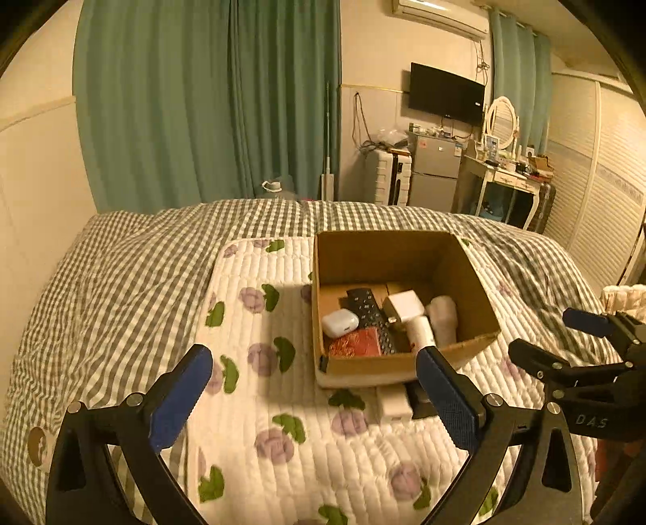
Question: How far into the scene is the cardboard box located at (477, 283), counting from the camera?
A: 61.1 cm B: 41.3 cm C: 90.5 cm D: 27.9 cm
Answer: D: 27.9 cm

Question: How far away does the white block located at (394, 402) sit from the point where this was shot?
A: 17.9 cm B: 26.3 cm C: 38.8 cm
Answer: B: 26.3 cm

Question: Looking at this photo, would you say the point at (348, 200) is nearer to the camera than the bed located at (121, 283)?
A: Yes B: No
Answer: B: No

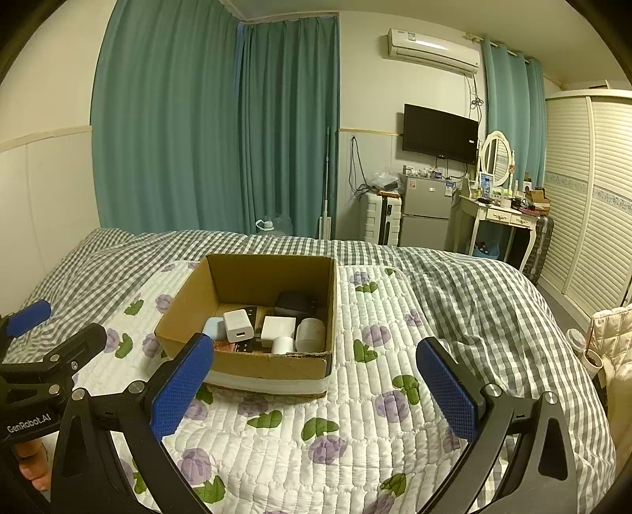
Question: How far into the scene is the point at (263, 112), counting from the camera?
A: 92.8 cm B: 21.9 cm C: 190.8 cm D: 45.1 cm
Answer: C: 190.8 cm

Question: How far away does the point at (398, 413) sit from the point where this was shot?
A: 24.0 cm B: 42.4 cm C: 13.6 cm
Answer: A: 24.0 cm

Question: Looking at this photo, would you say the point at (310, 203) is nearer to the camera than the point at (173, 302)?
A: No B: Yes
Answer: A: No

